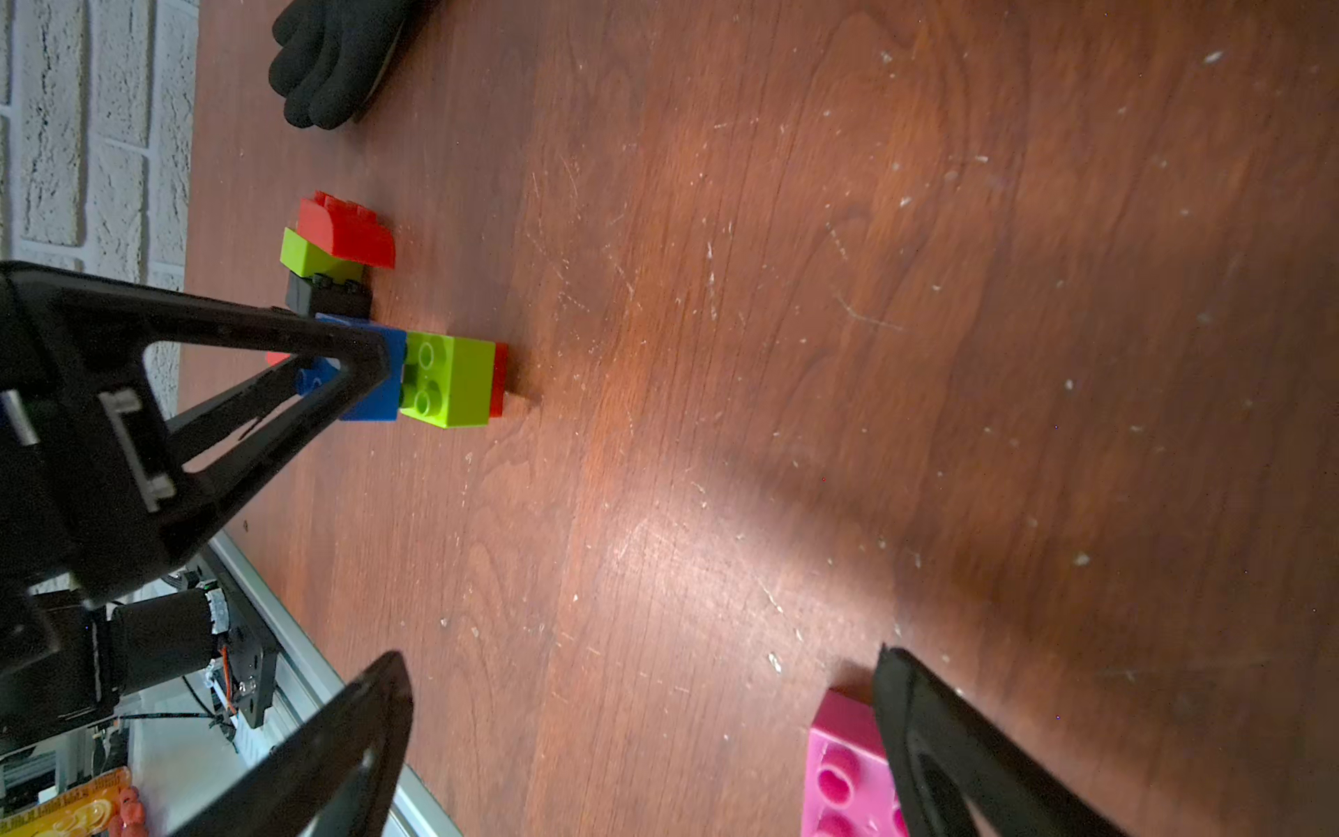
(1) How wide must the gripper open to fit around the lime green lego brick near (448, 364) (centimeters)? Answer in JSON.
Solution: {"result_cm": 3.3}
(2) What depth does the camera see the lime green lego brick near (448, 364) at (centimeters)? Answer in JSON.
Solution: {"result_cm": 17.3}
